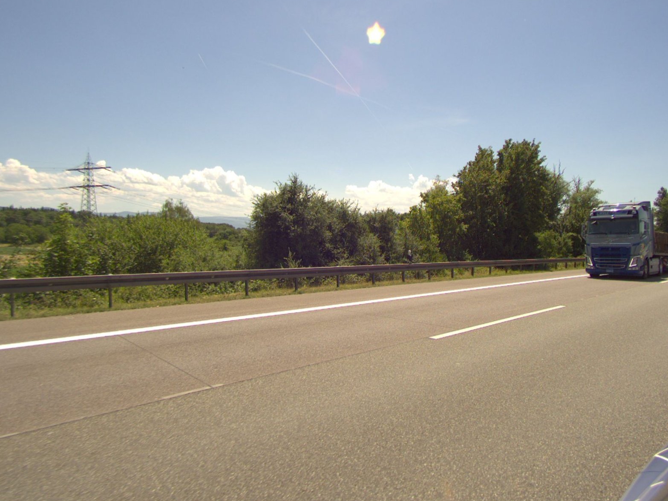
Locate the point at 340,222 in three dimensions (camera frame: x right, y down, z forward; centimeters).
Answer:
(30, -135, 2115)

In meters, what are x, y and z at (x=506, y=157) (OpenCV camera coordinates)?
(13.80, -7.18, 33.98)

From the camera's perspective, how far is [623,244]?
21249 mm

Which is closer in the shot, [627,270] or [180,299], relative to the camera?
[180,299]

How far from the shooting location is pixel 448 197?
30.2 m

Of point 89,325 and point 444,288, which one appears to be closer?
point 89,325

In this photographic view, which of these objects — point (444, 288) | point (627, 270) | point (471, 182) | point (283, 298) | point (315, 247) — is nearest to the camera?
point (283, 298)

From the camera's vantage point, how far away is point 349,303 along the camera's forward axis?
1088cm

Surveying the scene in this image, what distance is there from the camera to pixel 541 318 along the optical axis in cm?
887

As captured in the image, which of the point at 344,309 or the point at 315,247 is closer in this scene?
the point at 344,309

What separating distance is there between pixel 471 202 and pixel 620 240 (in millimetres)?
13339

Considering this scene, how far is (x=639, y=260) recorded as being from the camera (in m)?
21.0

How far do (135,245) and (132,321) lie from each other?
57.2ft

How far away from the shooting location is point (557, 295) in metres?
13.0

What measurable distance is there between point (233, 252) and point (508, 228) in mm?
23717

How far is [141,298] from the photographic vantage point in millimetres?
12751

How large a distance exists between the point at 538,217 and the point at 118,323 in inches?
1358

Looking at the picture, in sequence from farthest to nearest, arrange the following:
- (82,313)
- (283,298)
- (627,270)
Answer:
(627,270), (283,298), (82,313)

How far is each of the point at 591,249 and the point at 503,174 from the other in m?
13.7

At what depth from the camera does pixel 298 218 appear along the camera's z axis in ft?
64.0

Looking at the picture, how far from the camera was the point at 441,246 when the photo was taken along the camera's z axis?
101 ft

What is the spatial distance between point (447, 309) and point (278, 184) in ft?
37.1

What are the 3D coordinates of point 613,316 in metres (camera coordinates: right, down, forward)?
(5.91, 1.35, 9.03)
